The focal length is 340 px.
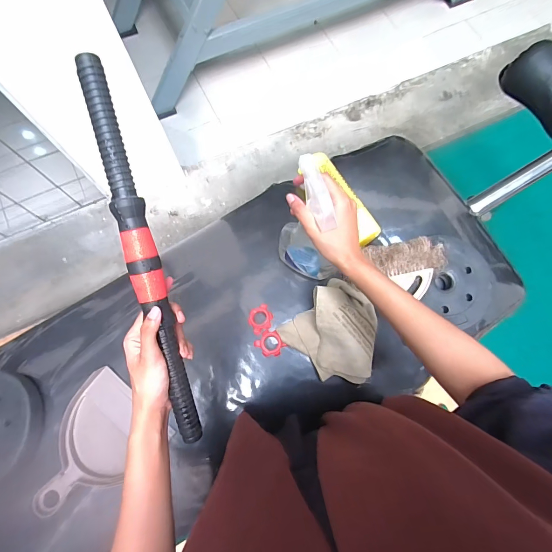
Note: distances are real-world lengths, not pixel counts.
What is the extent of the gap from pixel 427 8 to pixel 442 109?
96.4 centimetres

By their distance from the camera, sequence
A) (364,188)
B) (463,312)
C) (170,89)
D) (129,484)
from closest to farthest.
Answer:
(129,484) < (463,312) < (364,188) < (170,89)

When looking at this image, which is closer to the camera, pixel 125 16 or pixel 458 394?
pixel 458 394

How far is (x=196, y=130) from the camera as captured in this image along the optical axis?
1780 millimetres

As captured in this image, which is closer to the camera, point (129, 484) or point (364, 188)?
point (129, 484)

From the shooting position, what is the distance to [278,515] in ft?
0.713

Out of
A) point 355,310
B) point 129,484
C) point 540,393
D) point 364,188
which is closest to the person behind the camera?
point 540,393

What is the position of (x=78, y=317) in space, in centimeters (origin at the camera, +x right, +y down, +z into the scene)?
(-37.1, 7.8, 63.4)

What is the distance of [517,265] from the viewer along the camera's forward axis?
1.968 metres

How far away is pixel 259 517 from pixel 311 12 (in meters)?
2.289

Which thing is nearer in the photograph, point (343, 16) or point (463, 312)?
point (463, 312)

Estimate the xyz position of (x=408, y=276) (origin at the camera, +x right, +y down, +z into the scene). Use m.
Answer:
(0.228, 0.001, 0.578)

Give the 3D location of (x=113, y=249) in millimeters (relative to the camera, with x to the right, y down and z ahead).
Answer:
(-623, -101, 1288)

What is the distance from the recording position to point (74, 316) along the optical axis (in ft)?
2.071

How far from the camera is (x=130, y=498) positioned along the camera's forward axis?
1.015 feet

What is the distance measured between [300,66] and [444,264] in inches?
75.52

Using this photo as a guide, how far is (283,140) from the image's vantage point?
4.515ft

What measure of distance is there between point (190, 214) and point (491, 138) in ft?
3.576

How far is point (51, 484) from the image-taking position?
19.44 inches

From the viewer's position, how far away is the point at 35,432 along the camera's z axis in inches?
20.85

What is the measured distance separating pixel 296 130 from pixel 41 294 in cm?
115.8

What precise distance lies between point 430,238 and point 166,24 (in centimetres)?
212.8

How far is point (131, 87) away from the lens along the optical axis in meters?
1.129
